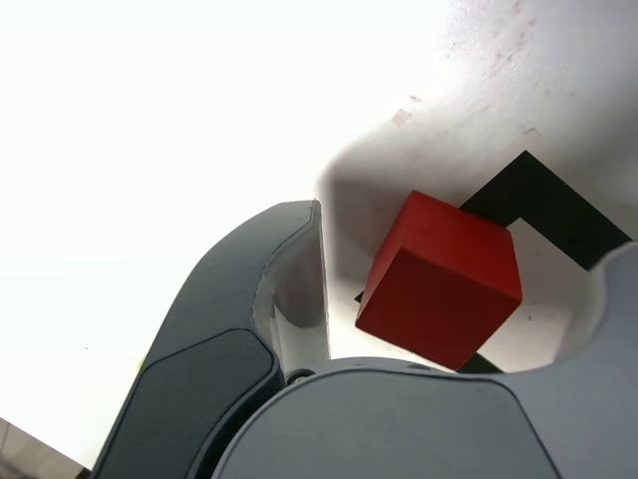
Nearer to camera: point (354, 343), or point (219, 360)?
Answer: Point (219, 360).
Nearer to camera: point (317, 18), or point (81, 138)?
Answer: Point (317, 18).
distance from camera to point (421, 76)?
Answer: Around 13 centimetres.
